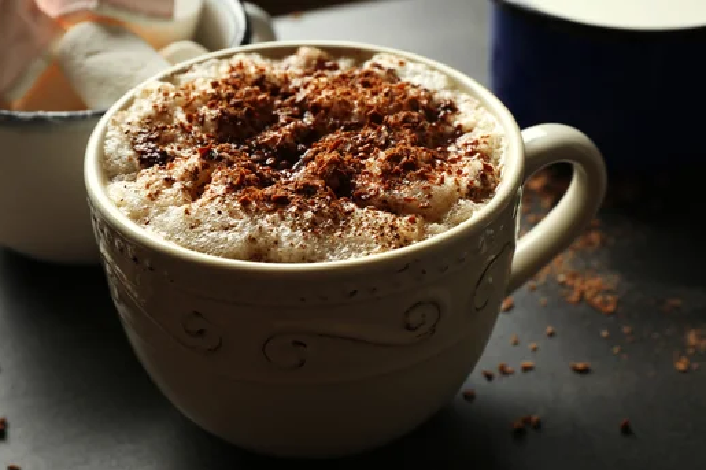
the marshmallow seen at (106, 62) width estimate	2.5 cm
3D distance between the beige ceramic cup seen at (336, 313) and the cup handle seen at (570, 203)	9.8 cm
the milk foam size along longest axis	9.6 cm
object width the beige ceramic cup seen at (336, 313)	11.5 cm
closest between the marshmallow seen at (106, 62) and the milk foam	The milk foam
